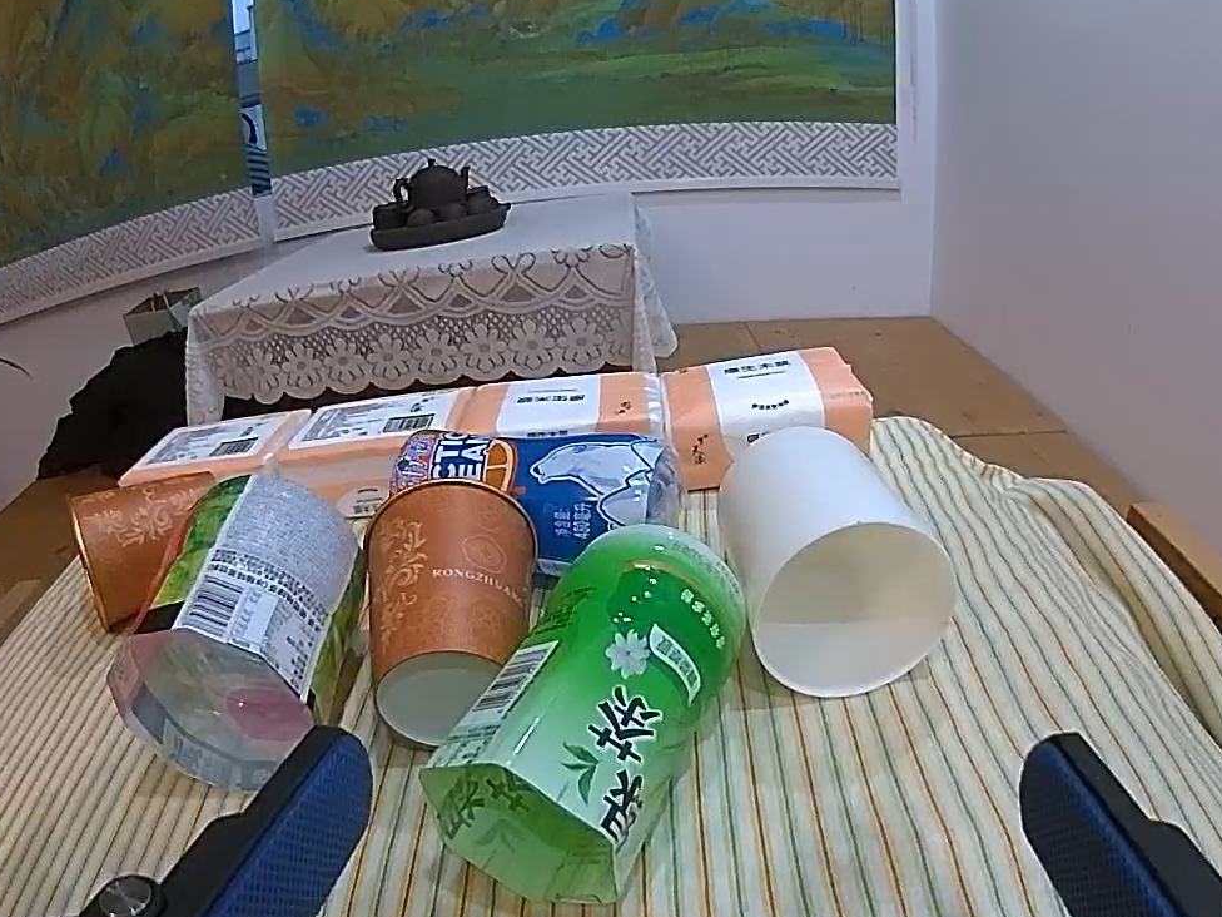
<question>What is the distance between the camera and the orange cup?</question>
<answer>0.245 m</answer>
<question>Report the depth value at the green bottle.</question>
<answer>0.198 m</answer>
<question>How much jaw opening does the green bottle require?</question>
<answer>0.058 m</answer>
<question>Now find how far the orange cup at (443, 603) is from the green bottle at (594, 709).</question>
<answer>0.076 m</answer>
